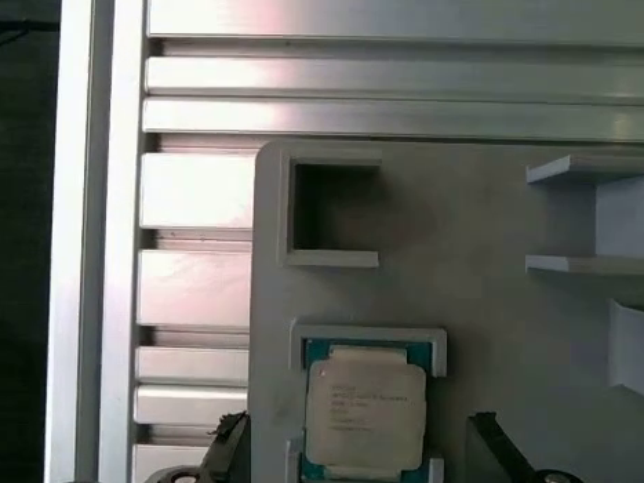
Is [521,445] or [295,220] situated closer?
[295,220]

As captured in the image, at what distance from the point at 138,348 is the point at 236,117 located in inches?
4.05

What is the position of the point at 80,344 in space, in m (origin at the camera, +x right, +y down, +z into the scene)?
(-0.099, 0.042, 0.227)

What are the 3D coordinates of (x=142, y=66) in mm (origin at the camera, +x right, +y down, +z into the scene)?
(-75, -73, 225)

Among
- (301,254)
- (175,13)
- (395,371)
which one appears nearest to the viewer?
(301,254)

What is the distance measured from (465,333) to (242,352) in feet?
0.294

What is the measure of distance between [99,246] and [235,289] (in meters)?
0.060

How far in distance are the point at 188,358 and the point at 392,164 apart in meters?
0.114

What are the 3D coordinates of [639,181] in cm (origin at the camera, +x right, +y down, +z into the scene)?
(10.8, -2.0, 18.4)

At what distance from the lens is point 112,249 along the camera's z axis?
226 mm

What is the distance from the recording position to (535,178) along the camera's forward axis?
205 mm

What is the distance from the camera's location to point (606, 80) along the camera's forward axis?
8.62 inches

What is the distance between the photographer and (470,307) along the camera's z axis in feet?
0.707

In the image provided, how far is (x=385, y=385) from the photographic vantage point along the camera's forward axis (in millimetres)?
201

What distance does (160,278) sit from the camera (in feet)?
0.741

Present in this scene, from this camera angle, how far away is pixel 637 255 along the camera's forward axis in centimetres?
18.4

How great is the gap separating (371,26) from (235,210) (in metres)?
0.094

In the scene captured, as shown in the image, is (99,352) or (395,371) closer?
(395,371)

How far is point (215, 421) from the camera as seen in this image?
0.742ft

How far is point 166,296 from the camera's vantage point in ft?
0.741

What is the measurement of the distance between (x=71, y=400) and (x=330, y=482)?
0.111 meters

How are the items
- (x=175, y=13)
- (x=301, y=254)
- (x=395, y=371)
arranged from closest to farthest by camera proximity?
(x=301, y=254) → (x=395, y=371) → (x=175, y=13)
